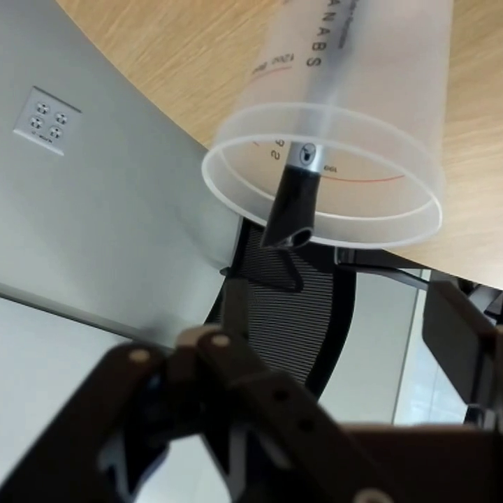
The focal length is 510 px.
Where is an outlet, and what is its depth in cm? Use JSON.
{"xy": [47, 120], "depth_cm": 119.1}
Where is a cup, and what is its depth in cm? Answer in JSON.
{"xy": [384, 126], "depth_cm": 15.2}
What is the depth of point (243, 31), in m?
0.28
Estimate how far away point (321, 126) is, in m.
0.15
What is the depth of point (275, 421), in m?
0.09
